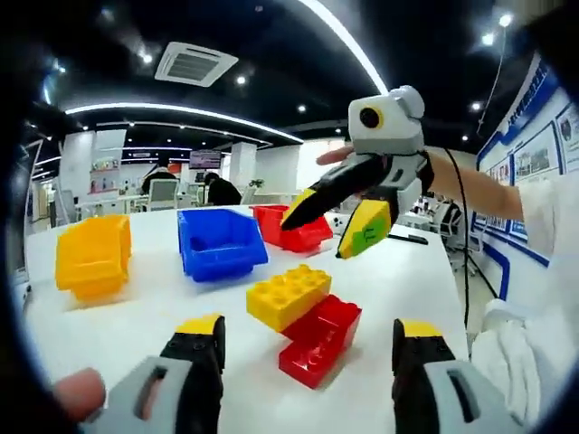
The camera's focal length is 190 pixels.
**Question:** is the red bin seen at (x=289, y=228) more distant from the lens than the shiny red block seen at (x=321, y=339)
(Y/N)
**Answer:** Y

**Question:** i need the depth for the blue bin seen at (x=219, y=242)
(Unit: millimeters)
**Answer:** 349 mm

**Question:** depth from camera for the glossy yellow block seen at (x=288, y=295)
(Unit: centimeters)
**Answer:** 11.8 cm

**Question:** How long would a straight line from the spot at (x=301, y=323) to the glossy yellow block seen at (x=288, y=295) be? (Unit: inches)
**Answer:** 1.2 in

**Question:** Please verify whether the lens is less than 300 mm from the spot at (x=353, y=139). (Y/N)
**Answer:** Y

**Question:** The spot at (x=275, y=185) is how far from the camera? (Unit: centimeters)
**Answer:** 560.8 cm

